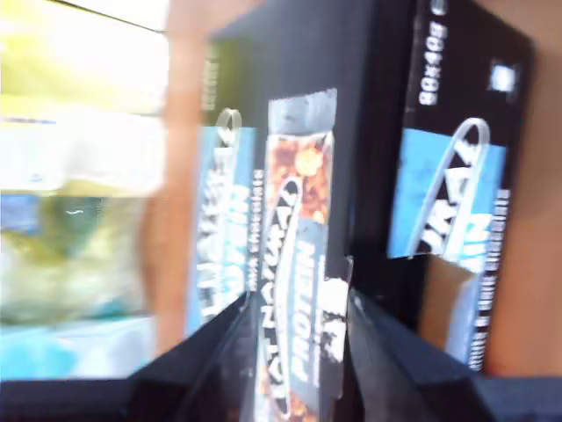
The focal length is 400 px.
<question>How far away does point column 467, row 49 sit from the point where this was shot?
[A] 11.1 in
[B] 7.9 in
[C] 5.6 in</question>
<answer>[C] 5.6 in</answer>
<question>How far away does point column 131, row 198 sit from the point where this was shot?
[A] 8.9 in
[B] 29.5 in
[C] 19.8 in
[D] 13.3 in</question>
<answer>[C] 19.8 in</answer>
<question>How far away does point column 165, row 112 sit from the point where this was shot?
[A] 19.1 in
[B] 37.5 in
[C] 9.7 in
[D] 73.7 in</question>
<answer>[A] 19.1 in</answer>
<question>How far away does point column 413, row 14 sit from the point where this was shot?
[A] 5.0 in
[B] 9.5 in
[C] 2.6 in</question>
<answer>[A] 5.0 in</answer>
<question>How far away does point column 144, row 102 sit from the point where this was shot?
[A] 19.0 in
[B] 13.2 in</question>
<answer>[A] 19.0 in</answer>
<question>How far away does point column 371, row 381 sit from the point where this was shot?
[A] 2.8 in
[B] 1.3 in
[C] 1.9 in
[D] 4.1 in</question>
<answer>[D] 4.1 in</answer>
